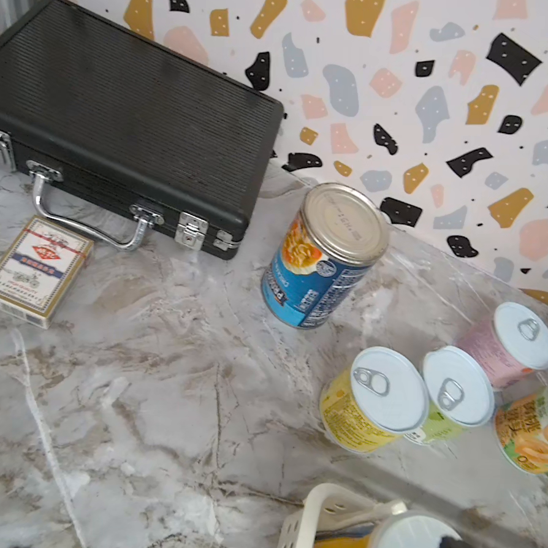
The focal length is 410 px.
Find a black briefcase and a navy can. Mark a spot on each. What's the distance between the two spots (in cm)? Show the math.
Black briefcase: pixel (79, 106), depth ≈ 40.0 cm
Navy can: pixel (337, 236), depth ≈ 35.3 cm
Offset in the image plane ≈ 27.1 cm
Depth offset = 40.0 − 35.3 = 4.7 cm
Distance = √(offset in the image plane² + depth offset²) = √(27.1² + 4.7²) = 27.5 cm
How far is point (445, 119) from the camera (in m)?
0.471
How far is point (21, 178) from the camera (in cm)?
42.0
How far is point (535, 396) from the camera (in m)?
0.415
